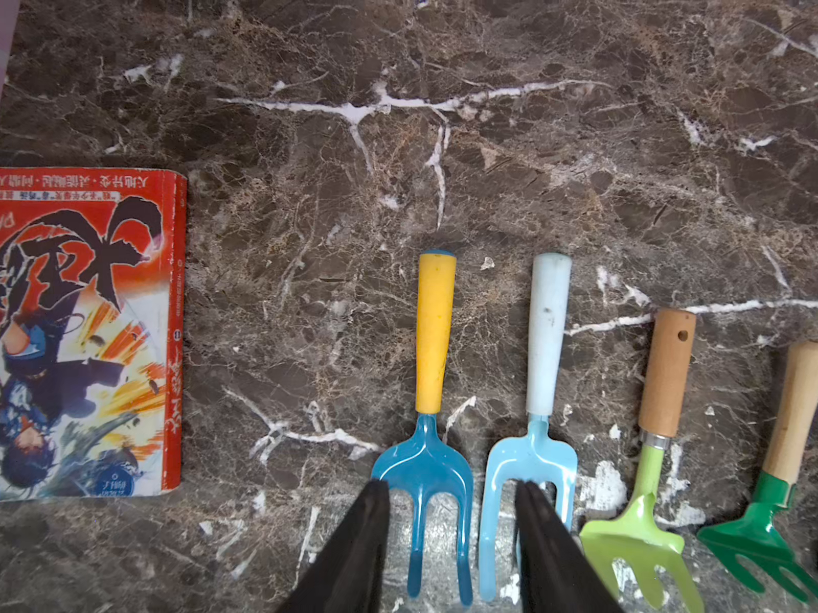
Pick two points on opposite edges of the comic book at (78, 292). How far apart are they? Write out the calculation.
Physical span ≈ 20.2 cm
Endpoints: (78, 168), (78, 496)
Apparent span = 496 - 168 = 328 px
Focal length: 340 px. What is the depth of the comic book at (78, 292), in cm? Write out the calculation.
Depth = focal length * physical span / apparent span = 340 * 20.2 / 328 = 20.9 cm
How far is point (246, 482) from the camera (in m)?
0.240
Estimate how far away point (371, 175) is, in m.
0.252
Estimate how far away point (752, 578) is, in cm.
21.4
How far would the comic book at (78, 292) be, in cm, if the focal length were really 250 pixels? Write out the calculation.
Depth = focal length * physical span / apparent span = 250 * 20.2 / 328 = 15.4 cm
